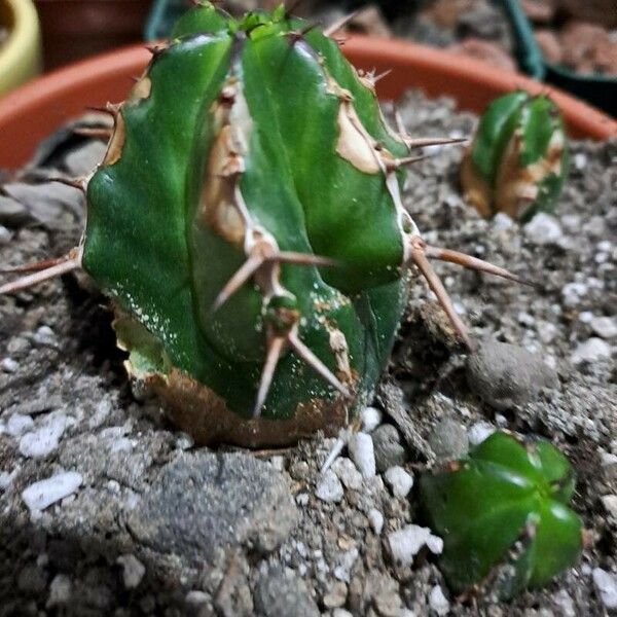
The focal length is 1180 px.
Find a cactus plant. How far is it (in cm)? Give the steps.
Location: (504, 514)
Endpoints: (463, 590), (541, 442)
Size in pixels = sqrt((541 - 463)**2 + (590 - 442)**2) = 167 px
Real size ~ 1.9 cm
Distance = focal length * real size / size in pixels = 1180 * 1.9 / 167 = 13.4 cm
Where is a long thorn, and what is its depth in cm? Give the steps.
Location: (473, 263)
Endpoints: (425, 248), (536, 284)
Size in pixels = sqrt((536 - 425)**2 + (284 - 248)**2) = 117 px
Real size ~ 1.3 cm
Distance = focal length * real size / size in pixels = 1180 * 1.3 / 117 = 13.1 cm
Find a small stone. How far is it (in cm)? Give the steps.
Location: (508, 374)
Endpoints: (467, 367), (557, 383)
Size in pixels = sqrt((557 - 467)**2 + (383 - 367)**2) = 91 px
Real size ~ 1.2 cm
Distance = focal length * real size / size in pixels = 1180 * 1.2 / 91 = 15.6 cm
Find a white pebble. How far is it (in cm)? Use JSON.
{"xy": [50, 490], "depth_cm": 14.5}
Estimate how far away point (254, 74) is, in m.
0.127
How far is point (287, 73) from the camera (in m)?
0.127
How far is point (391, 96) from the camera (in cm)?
23.3
